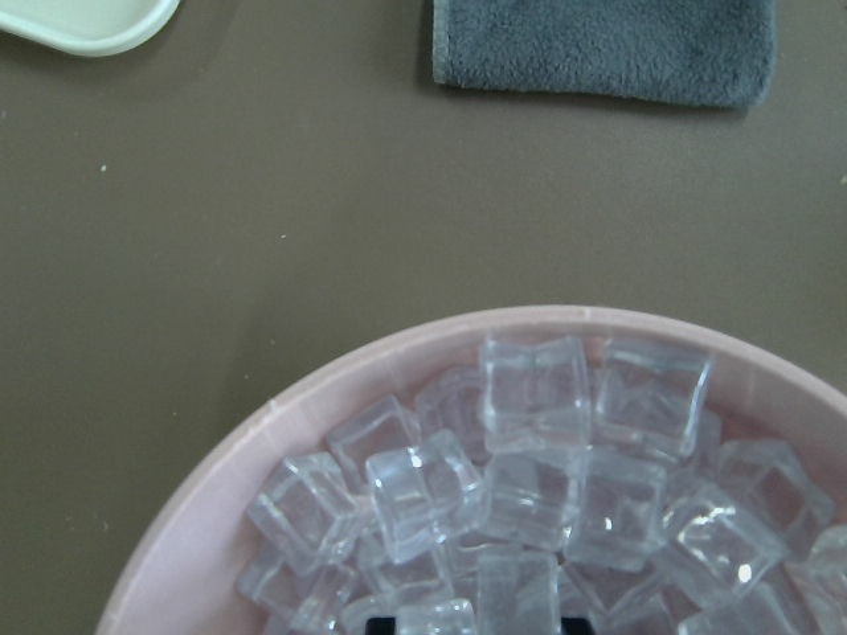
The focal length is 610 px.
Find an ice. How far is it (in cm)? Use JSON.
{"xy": [536, 397], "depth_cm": 14.4}
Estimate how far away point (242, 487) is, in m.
0.146
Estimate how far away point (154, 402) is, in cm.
22.8
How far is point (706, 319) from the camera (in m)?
0.226
